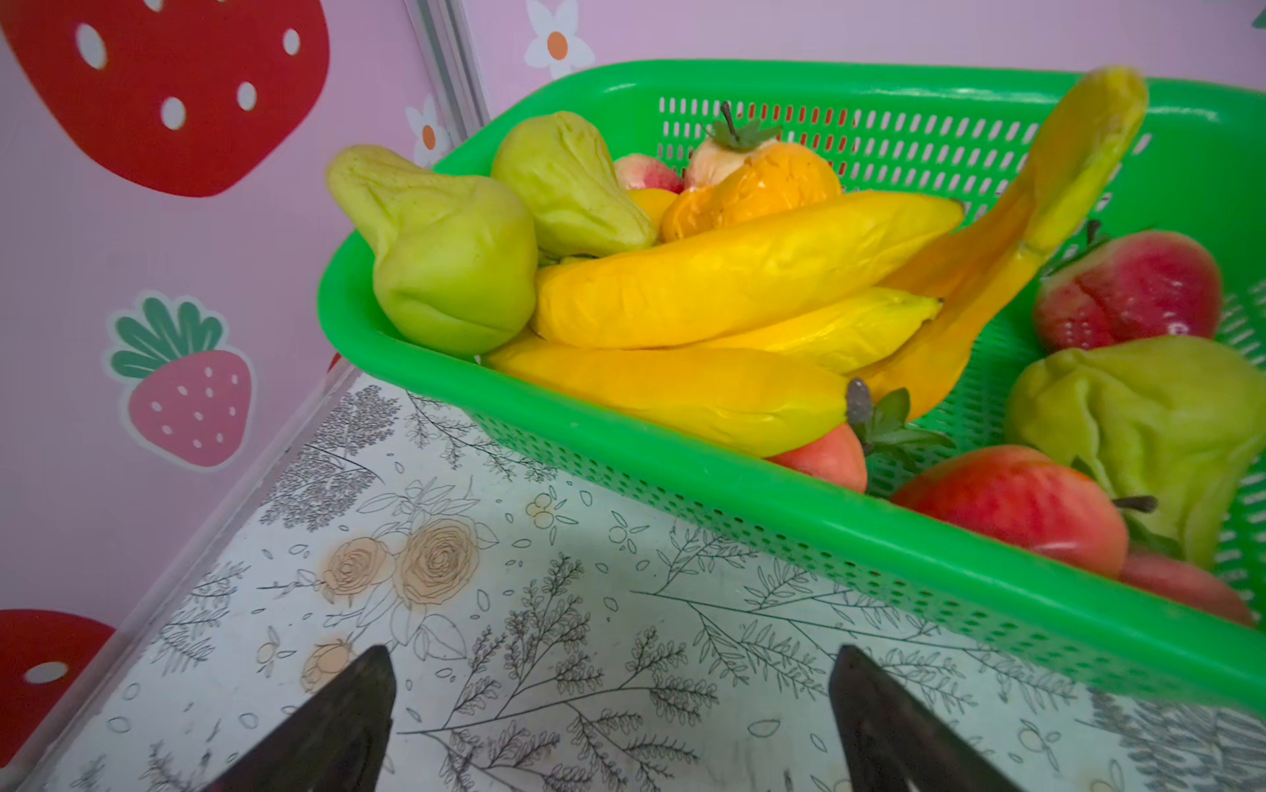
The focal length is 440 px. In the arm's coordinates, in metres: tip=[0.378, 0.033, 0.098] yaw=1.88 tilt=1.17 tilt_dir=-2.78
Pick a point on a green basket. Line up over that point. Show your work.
Green basket: at (912, 127)
Going straight down, the gripper lands at: (637, 732)
Gap right in the picture ≈ 0.167 m
Gap up in the picture ≈ 0.243 m
Picture right, in the arm's axes = (cos(yaw), sin(yaw)) = (cos(1.88), sin(1.88)) = (-0.304, 0.953)
Picture up, in the arm's axes = (-sin(yaw), cos(yaw)) = (-0.953, -0.304)
Move = gap right × picture right + gap up × picture up = 0.167 × (-0.304, 0.953) + 0.243 × (-0.953, -0.304) = (-0.282, 0.085) m
Goal = tip + move = (0.378, 0.033) + (-0.282, 0.085) = (0.096, 0.118) m
Distance to move = √((-0.282)² + 0.085²) = 0.295 m
Lined up before moving (within 0.02 m)? 0.295 ≥ 0.02, so no
